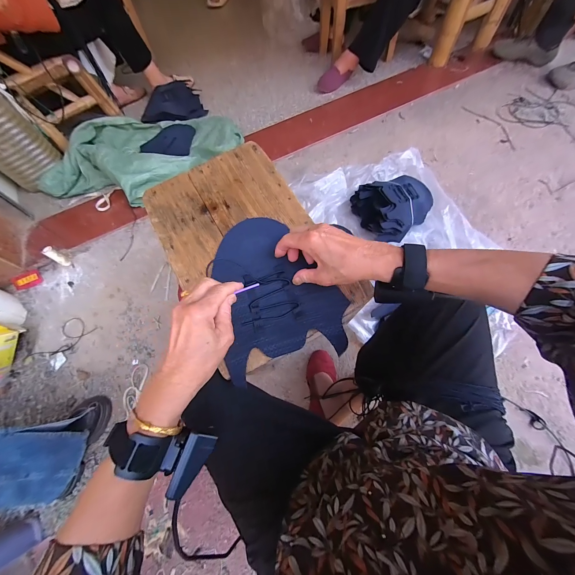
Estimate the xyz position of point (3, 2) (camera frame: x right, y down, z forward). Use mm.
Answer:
(-770, -772, 665)

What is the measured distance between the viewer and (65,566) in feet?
0.618

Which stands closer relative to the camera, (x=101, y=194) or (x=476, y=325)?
(x=476, y=325)

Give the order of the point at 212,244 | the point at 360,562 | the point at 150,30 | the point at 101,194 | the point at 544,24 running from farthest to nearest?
the point at 150,30
the point at 544,24
the point at 101,194
the point at 212,244
the point at 360,562

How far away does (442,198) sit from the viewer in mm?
829

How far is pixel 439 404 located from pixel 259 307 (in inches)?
12.88

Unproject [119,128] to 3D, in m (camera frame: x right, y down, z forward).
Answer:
(-0.733, -0.695, 1.069)

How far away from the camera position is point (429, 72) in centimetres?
112.8

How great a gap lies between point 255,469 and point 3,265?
1.052 metres

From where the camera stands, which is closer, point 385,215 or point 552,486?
point 552,486

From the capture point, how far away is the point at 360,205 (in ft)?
2.852

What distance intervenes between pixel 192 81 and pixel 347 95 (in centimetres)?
74.6

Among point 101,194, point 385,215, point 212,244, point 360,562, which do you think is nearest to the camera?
point 360,562

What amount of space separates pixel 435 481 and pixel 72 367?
1010 mm

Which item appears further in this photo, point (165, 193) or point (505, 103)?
point (505, 103)

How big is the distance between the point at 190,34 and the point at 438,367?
2293mm

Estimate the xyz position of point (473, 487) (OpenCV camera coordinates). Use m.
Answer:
(0.157, 0.168, 0.206)

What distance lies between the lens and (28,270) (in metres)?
0.845

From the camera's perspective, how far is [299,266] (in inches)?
15.04

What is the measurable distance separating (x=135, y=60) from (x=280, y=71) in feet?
2.173

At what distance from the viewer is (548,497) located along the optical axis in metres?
0.172

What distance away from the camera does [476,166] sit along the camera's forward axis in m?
0.945

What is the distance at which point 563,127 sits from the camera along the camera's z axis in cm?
100.8
